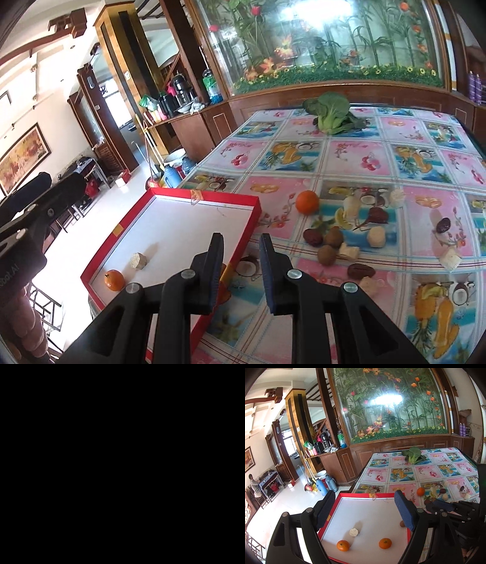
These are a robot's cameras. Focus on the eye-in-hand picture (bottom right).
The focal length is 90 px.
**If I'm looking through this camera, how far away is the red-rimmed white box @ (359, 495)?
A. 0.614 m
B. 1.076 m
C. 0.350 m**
C

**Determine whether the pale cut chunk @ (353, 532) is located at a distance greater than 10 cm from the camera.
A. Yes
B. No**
A

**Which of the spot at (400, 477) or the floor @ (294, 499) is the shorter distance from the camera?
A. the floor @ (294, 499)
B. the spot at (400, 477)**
B

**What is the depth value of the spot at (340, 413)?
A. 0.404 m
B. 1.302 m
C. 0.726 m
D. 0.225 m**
B

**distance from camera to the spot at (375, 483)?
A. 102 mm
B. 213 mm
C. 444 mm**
C

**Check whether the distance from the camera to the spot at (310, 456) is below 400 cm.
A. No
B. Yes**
B

